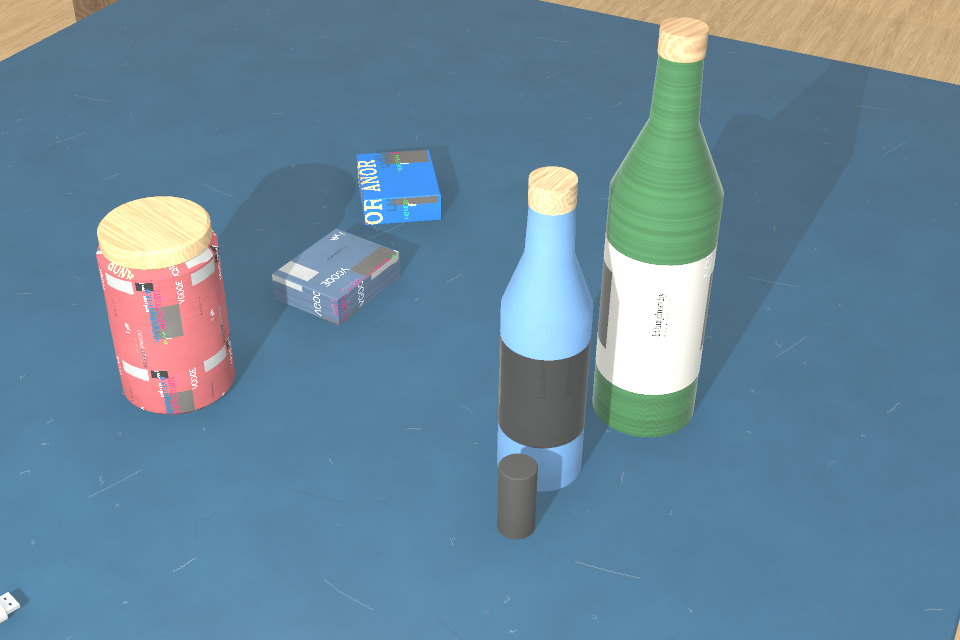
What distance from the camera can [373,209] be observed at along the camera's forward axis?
3.803 ft

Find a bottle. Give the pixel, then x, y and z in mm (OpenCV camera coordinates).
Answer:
(659,252), at (118, -44, 842)

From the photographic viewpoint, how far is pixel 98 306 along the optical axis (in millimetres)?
1061

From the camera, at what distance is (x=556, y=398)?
84.0cm

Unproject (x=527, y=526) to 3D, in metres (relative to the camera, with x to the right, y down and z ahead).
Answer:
(0.031, 0.136, 0.846)

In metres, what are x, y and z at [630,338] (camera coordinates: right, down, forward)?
(0.104, 0.013, 0.889)

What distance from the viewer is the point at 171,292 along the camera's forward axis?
88.3 centimetres

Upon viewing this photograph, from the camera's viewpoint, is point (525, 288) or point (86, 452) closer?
point (525, 288)

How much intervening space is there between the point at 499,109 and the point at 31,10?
86.86 inches

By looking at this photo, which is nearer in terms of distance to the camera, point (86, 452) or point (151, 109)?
point (86, 452)

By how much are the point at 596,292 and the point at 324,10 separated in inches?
26.28

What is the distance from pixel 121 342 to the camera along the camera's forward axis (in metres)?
0.917

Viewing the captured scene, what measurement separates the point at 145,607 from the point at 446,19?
0.942 metres

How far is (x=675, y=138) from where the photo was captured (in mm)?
815

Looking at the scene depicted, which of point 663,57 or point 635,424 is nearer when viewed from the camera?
point 663,57

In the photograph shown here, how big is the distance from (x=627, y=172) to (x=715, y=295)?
0.276 metres

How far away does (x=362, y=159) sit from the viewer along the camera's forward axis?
1212 millimetres

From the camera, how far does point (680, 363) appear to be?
2.956ft
